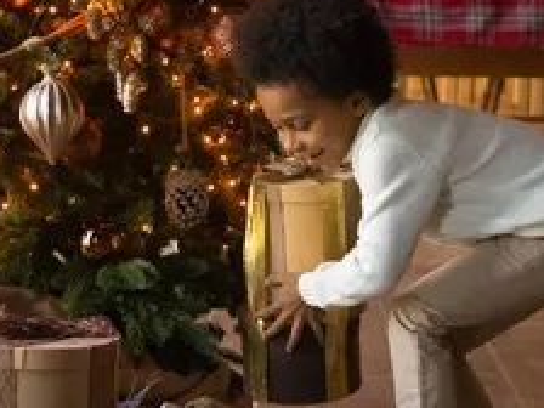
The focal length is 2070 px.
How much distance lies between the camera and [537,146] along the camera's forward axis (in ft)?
10.7

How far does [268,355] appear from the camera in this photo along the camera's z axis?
135 inches

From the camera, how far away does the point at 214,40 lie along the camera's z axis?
3649mm

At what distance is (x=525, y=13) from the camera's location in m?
6.93

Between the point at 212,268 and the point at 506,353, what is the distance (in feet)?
3.44

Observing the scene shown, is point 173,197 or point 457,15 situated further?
point 457,15

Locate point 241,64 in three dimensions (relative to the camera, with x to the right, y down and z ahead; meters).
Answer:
(-0.05, -0.21, 3.15)

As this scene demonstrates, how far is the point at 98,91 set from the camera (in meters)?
3.75

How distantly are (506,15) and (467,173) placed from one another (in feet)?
12.6

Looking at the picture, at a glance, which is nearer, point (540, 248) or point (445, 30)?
point (540, 248)

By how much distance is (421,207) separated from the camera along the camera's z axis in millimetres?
3122

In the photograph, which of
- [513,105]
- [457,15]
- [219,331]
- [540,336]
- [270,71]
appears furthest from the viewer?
[513,105]

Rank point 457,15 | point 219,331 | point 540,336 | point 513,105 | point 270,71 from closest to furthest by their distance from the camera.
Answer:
point 270,71, point 219,331, point 540,336, point 457,15, point 513,105

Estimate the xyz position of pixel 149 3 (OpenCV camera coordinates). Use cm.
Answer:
(-21, -34, 353)

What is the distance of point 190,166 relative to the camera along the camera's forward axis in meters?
3.72

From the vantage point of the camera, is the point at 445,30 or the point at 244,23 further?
the point at 445,30

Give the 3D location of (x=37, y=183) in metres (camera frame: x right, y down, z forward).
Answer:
(-0.41, -0.04, 3.66)

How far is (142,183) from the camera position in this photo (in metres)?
3.76

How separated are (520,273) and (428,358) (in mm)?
196

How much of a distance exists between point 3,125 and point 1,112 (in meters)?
0.03

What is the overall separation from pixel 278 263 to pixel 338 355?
7.4 inches

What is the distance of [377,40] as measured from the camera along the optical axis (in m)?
3.16

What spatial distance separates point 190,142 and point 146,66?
23 centimetres
